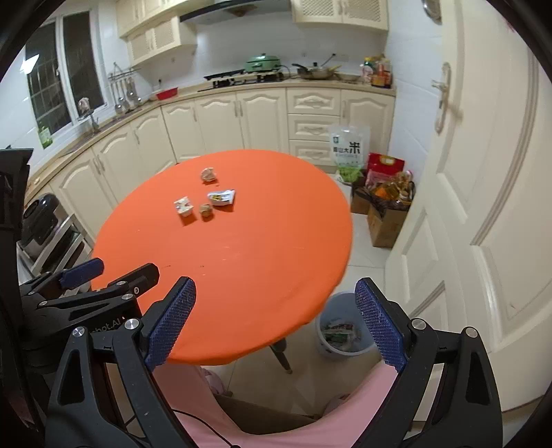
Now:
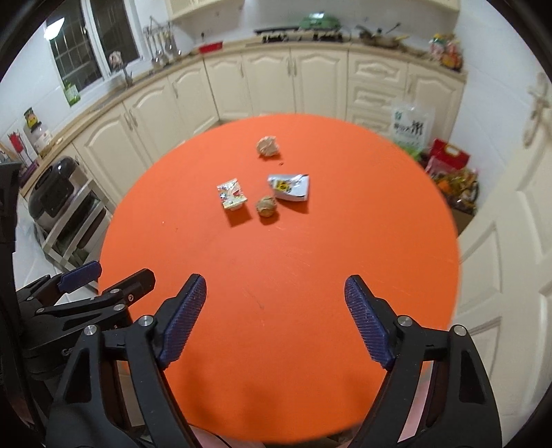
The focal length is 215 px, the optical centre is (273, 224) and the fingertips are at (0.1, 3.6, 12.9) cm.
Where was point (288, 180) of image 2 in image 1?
[221, 194]
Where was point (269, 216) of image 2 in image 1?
[207, 216]
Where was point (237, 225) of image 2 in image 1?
[188, 225]
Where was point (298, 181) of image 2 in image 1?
[227, 194]
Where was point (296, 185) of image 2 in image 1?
[226, 197]
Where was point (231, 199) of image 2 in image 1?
[183, 208]
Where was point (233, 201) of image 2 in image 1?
[184, 209]
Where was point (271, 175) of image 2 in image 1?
[210, 192]
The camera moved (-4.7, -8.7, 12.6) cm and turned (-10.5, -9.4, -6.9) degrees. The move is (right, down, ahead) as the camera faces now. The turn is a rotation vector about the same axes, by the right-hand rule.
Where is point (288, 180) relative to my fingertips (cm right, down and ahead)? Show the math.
In image 1: (221, 194)
Lens distortion: small
With the camera's turn undone = (221, 194) rotated by (10.5, 9.4, 6.9) degrees = (262, 149)
Parallax in y = 149 − 180 = -31 px
Pixels from centre = 149 − 224 = -75 px
Depth = (focal length × move down − pixels from centre × move ahead) / parallax = (215 × (-8.7) − (-75) × 12.6) / (-31) = (-1870.5 − (-945)) / (-31) = -925.5 / (-31) = 29.9 cm
Right of the camera = (x − centre x) × depth / focal length = (288 − 273) × 29.9 / 215 = 2.1 cm
Down from the camera = (y − centre y) × depth / focal length = (180 − 224) × 29.9 / 215 = -6.1 cm
From the fingertips = (right, down, depth) − fingertips = (2.1, -6.1, 29.9) − (0.1, 3.6, 12.9) = (2.0, -9.7, 17.0) cm
Is that point where the fingertips would close? no
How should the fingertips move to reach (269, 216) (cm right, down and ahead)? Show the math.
In image 1: (207, 216)
Lens distortion: small
With the camera's turn undone = (207, 216) rotated by (10.5, 9.4, 6.9) degrees = (247, 171)
Parallax in y = 171 − 216 = -45 px
Pixels from centre = 171 − 224 = -53 px
Depth = (focal length × move down − pixels from centre × move ahead) / parallax = (215 × (-8.7) − (-53) × 12.6) / (-45) = (-1870.5 − (-667.8)) / (-45) = -1202.7 / (-45) = 26.7 cm
Right of the camera = (x − centre x) × depth / focal length = (269 − 273) × 26.7 / 215 = -0.5 cm
Down from the camera = (y − centre y) × depth / focal length = (216 − 224) × 26.7 / 215 = -1.0 cm
From the fingertips = (right, down, depth) − fingertips = (-0.5, -1.0, 26.7) − (0.1, 3.6, 12.9) = (-0.6, -4.6, 13.8) cm
Is that point where the fingertips would close? no
